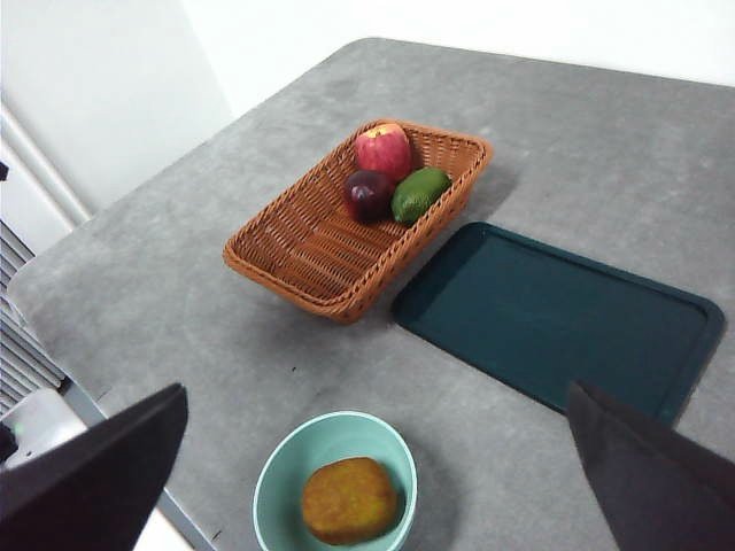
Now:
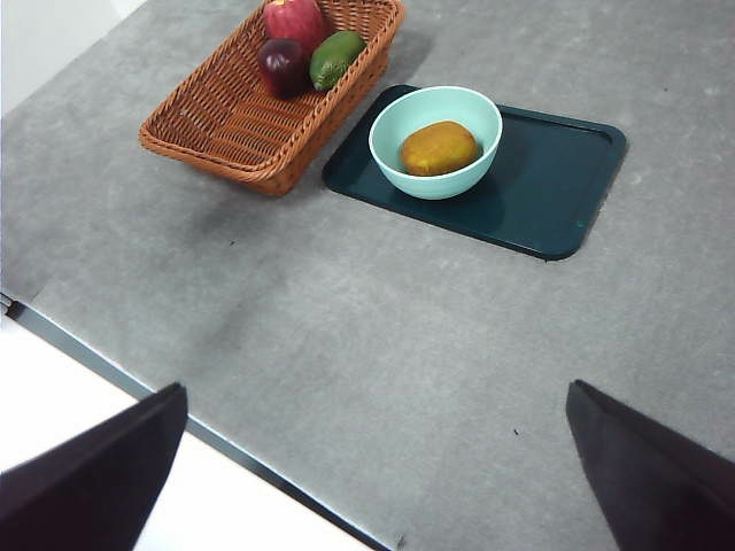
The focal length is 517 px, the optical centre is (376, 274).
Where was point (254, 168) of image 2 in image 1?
[325, 302]
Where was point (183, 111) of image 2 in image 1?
[268, 229]
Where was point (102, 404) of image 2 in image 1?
hidden
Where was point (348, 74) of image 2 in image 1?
[429, 213]
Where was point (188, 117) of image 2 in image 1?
[272, 235]
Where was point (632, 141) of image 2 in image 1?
[731, 319]
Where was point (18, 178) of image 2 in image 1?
[111, 269]
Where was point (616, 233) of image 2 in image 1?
[709, 428]
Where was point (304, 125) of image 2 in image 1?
[380, 263]
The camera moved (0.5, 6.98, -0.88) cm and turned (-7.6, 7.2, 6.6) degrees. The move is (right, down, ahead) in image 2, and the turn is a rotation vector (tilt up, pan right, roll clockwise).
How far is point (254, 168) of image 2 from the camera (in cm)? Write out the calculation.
Same point in image 1: (325, 302)
Lens distortion: small
With the camera's turn undone = (325, 302) rotated by (7.6, -7.2, -6.6) degrees = (258, 243)
Shift in y = 243 - 168 = 75 px
Pixels from centre = 243 - 274 = -31 px
Depth = (focal length * move down - pixels from centre * move ahead) / shift = (517 * 6.98 - (-31) * (-0.88)) / 75 = (3608.66 - 27.28) / 75 = 3581.38 / 75 = 47.8 cm
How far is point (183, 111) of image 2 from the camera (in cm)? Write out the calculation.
Same point in image 1: (268, 229)
Lens distortion: small
With the camera's turn undone = (268, 229) rotated by (7.6, -7.2, -6.6) degrees = (186, 173)
Shift in y = 173 - 111 = 62 px
Pixels from centre = 173 - 274 = -101 px
Depth = (focal length * move down - pixels from centre * move ahead) / shift = (517 * 6.98 - (-101) * (-0.88)) / 62 = (3608.66 - 88.88) / 62 = 3519.78 / 62 = 56.8 cm
